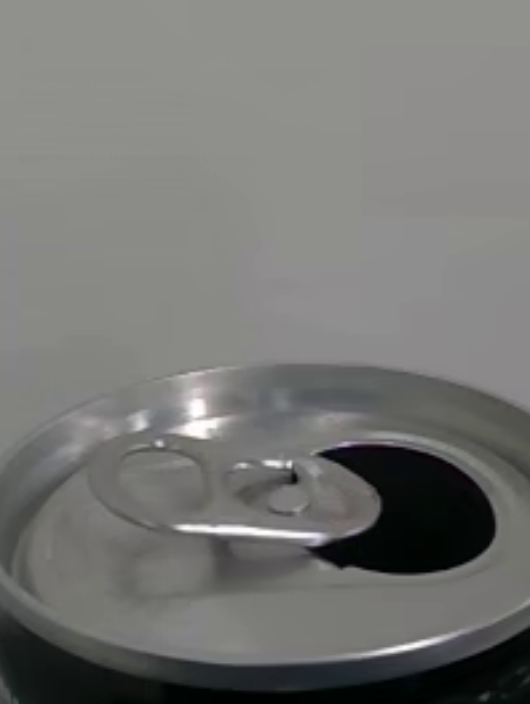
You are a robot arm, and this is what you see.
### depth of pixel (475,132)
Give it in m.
0.178 m.

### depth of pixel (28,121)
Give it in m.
0.135 m.

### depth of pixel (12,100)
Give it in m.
0.133 m.

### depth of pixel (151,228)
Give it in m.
0.151 m.

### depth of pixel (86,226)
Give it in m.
0.145 m.

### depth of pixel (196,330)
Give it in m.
0.162 m.

